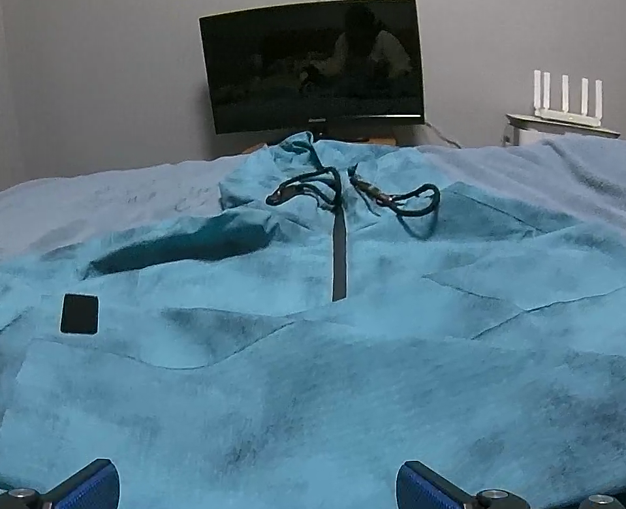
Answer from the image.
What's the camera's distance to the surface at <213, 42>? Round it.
~1.8 m
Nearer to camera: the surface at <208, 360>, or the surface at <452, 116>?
The surface at <208, 360>
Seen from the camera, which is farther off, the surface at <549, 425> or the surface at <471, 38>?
The surface at <471, 38>
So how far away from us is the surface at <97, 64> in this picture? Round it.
~2.1 m
